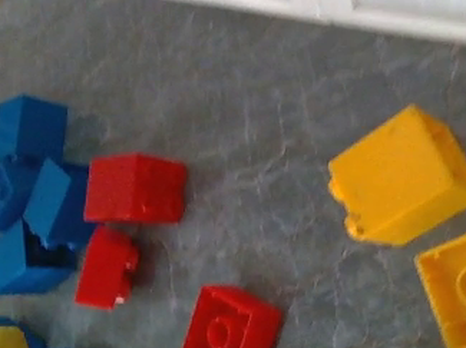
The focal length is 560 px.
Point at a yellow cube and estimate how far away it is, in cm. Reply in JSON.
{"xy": [407, 176], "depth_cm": 18.6}
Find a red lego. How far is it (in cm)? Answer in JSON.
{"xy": [233, 334], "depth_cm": 23.0}
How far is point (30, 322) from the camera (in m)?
0.350
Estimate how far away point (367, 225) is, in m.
0.191
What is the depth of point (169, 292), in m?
0.284
